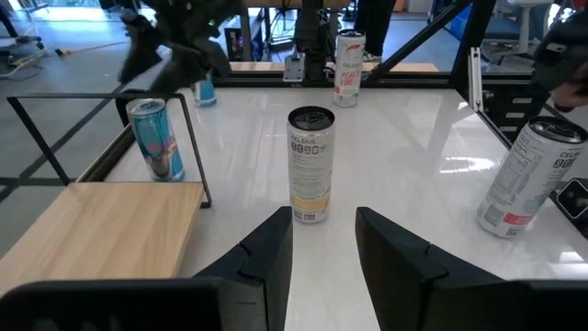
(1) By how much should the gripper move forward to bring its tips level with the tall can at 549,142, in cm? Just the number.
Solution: 21
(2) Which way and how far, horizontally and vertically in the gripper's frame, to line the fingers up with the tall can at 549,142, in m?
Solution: right: 0.26, down: 0.03
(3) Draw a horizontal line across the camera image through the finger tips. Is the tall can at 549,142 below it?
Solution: no
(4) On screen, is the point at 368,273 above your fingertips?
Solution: no
